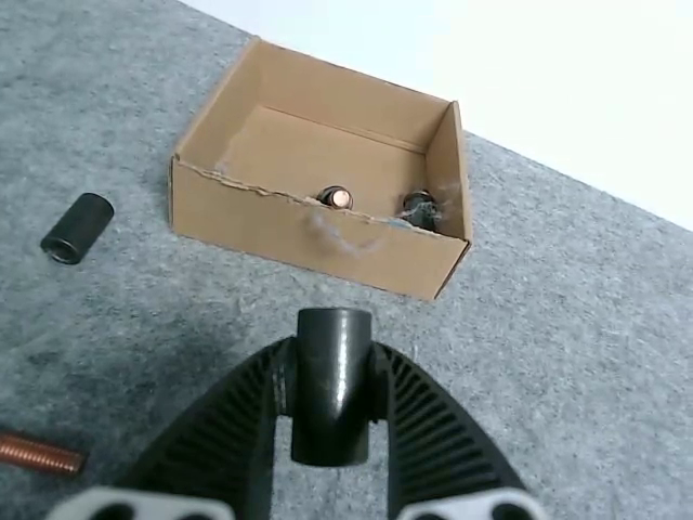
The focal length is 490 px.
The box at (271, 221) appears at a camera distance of 10 in.
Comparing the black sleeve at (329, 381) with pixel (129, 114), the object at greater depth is pixel (129, 114).
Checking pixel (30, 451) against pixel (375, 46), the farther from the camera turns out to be pixel (375, 46).
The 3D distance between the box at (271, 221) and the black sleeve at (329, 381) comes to 5 in.
